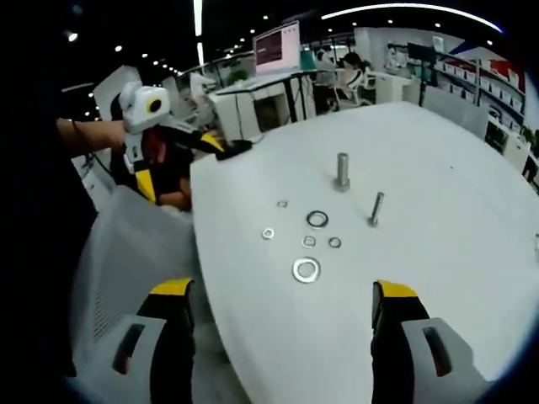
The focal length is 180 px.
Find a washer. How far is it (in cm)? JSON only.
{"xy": [304, 261], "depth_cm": 22.5}
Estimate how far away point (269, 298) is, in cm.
19.8
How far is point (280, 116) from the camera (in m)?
2.092
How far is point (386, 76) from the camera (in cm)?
177.5
